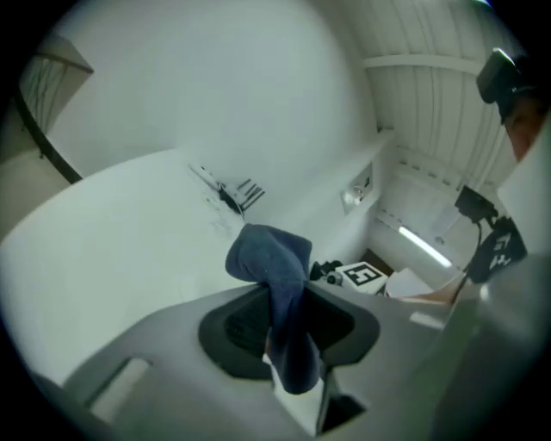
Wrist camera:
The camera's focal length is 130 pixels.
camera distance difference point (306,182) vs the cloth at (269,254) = 107.4 centimetres
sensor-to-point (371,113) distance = 104.1 centimetres
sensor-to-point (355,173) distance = 117.8 centimetres
